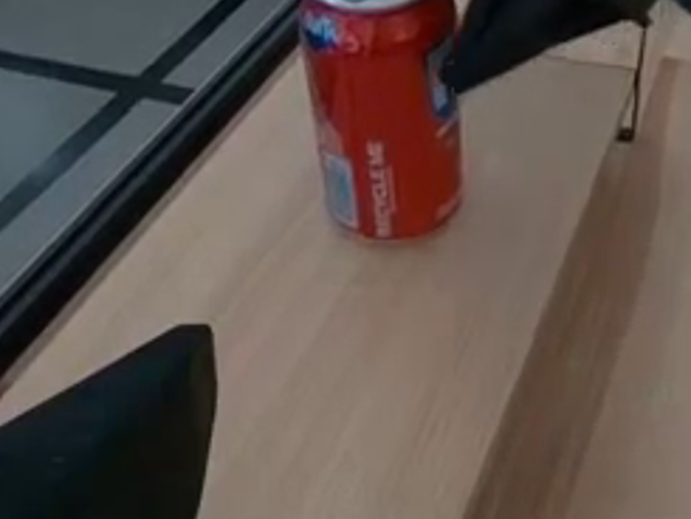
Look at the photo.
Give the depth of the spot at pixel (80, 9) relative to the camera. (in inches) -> 106.5
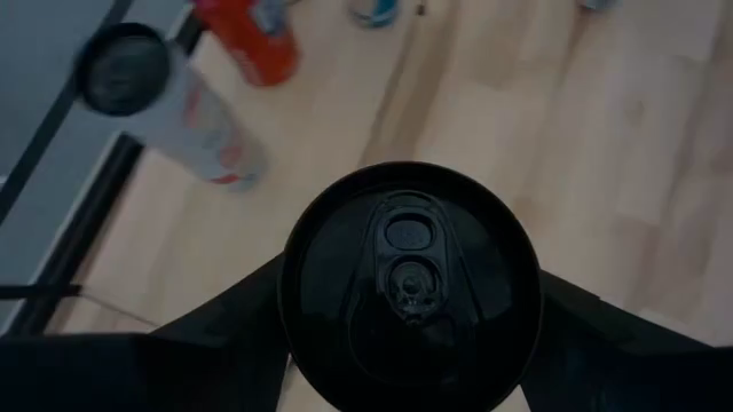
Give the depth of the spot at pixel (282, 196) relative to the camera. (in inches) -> 13.2
